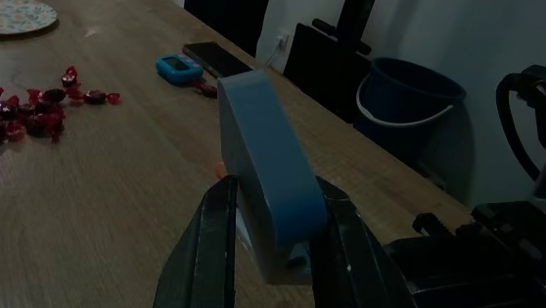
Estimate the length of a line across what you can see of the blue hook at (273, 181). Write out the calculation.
Actual size: about 5.8 cm
Endpoints: (249, 71), (296, 284)
Size in pixels = sqrt((296 - 249)^2 + (284 - 71)^2) = 218 px
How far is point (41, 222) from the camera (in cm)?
32.3
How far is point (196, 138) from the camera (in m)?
0.46
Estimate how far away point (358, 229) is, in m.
0.08
